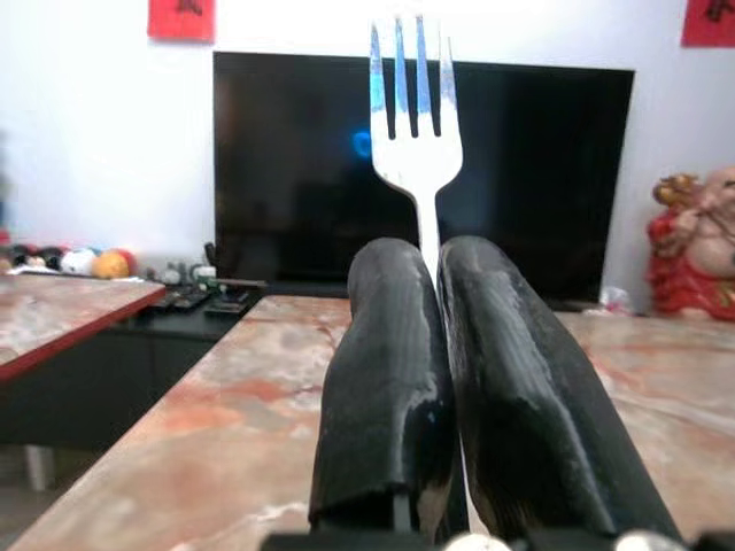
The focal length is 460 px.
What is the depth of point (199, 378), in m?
0.516
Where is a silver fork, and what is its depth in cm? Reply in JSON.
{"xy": [419, 165], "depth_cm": 11.8}
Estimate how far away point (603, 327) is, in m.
0.818
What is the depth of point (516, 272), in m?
0.081
